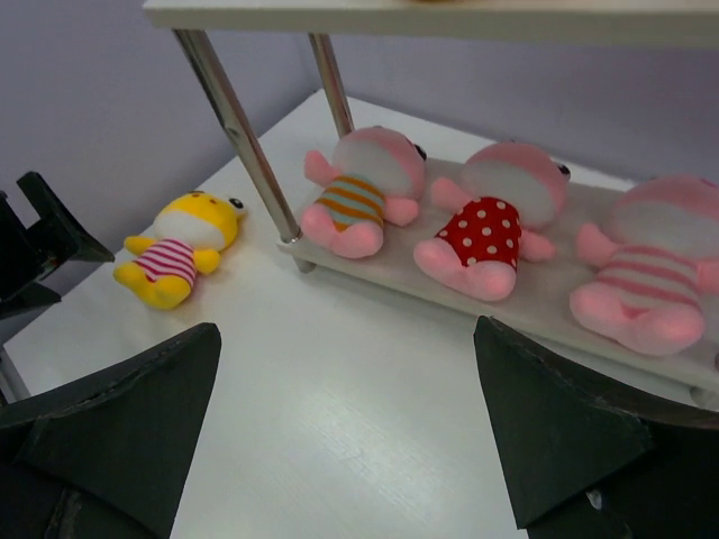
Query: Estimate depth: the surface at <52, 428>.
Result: 6.9 cm
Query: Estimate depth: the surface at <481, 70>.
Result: 61.1 cm
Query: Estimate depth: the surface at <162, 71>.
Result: 67.9 cm
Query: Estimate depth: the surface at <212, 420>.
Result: 49.8 cm
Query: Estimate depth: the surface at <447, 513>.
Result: 39.2 cm
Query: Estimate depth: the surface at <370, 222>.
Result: 45.7 cm
